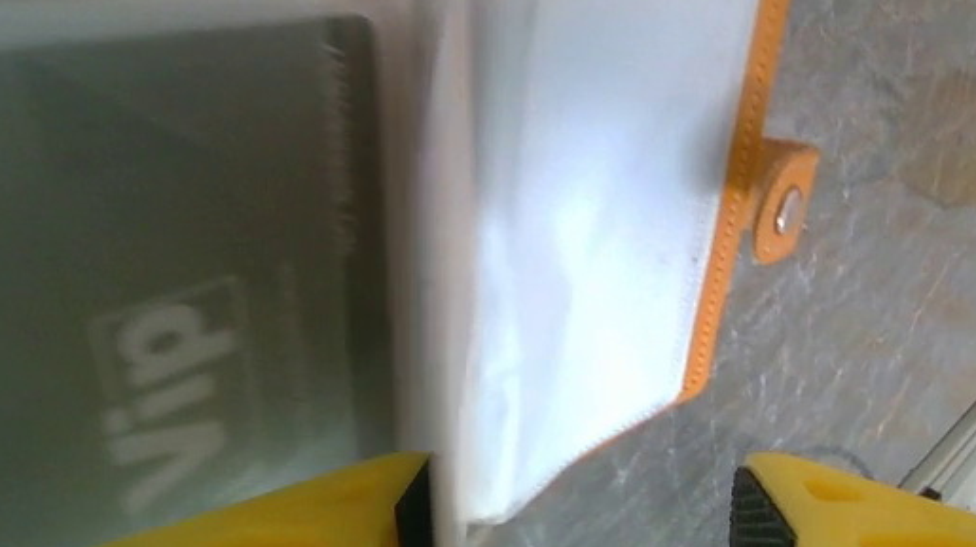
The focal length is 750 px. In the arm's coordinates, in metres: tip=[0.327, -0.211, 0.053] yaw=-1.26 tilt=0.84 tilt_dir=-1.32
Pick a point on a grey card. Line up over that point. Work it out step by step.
Grey card: pixel (171, 322)
Where the gripper would land: (436, 376)
Offset right in the image: about -0.031 m
Offset up in the image: about 0.027 m
Image right, in the arm's axes = (cos(yaw), sin(yaw)) = (cos(-1.26), sin(-1.26)) = (0.306, -0.952)
Image up, in the arm's axes = (-sin(yaw), cos(yaw)) = (0.952, 0.306)
Move = offset right * image right + offset up * image up = -0.031 * (0.306, -0.952) + 0.027 * (0.952, 0.306) = (0.016, 0.038) m
Goal = tip + move = (0.327, -0.211) + (0.016, 0.038) = (0.343, -0.173) m
Length of the move = sqrt(0.016^2 + 0.038^2) = 0.041 m
Lined up before the move (within 0.02 m)? 0.041 >= 0.02, so no
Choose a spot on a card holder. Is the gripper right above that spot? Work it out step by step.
Card holder: pixel (730, 190)
Where the gripper would land: (436, 376)
Offset right in the image: about 0.071 m
Offset up in the image: about 0.006 m
Image right, in the arm's axes = (cos(yaw), sin(yaw)) = (cos(-1.26), sin(-1.26)) = (0.306, -0.952)
Image up, in the arm's axes = (-sin(yaw), cos(yaw)) = (0.952, 0.306)
Move = offset right * image right + offset up * image up = 0.071 * (0.306, -0.952) + 0.006 * (0.952, 0.306) = (0.027, -0.066) m
Goal = tip + move = (0.327, -0.211) + (0.027, -0.066) = (0.354, -0.277) m
Length of the move = sqrt(0.027^2 + (-0.066)^2) = 0.071 m
Lined up (within 0.02 m)? 0.071 >= 0.02, so no
